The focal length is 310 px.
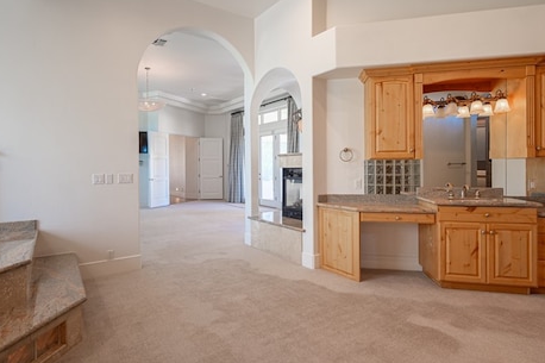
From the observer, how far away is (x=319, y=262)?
3.79 metres

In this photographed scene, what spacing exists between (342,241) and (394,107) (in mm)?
1581

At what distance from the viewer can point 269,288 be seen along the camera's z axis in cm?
311

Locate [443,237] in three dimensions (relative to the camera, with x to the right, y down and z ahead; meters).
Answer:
(1.66, 0.54, 3.27)

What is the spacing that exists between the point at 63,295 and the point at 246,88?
140 inches

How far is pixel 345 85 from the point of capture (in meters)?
3.81

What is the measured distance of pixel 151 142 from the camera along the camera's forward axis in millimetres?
8633

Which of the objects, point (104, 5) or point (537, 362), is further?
point (104, 5)

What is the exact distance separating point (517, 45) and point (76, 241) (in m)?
4.81

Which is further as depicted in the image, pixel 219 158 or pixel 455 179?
pixel 219 158

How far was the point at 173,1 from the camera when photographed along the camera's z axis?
367cm

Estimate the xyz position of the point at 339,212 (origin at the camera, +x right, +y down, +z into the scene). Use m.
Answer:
(0.73, 0.34, 3.58)

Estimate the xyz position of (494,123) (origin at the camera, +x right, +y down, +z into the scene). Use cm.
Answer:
(247, -67, 374)

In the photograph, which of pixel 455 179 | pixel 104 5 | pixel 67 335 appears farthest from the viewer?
pixel 455 179

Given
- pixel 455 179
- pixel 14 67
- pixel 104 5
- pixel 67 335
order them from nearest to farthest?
pixel 67 335 → pixel 14 67 → pixel 104 5 → pixel 455 179

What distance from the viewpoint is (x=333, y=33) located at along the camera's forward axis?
11.1 ft

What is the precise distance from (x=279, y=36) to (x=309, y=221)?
97.3 inches

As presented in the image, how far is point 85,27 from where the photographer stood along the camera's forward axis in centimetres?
305

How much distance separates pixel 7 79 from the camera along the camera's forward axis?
2.67m

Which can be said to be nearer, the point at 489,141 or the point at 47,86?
the point at 47,86

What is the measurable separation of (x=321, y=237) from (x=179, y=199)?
7744 millimetres

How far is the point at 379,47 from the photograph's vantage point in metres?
3.35

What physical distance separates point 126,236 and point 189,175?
7.49m
